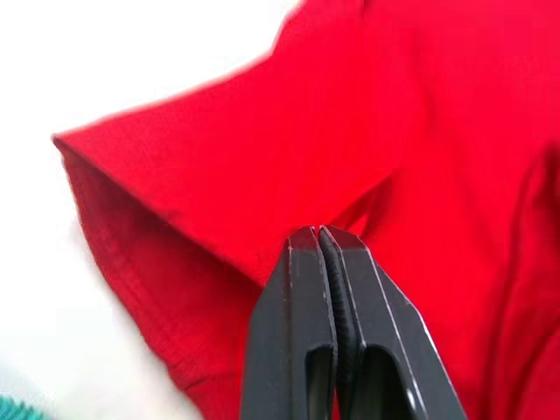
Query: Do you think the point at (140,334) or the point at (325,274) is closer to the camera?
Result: The point at (325,274)
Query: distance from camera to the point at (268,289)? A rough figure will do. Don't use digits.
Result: Seven centimetres
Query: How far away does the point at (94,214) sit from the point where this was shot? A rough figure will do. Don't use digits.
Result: Twelve centimetres
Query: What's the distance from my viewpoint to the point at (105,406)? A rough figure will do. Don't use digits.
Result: Ten centimetres
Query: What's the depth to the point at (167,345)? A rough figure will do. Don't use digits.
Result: Ten centimetres
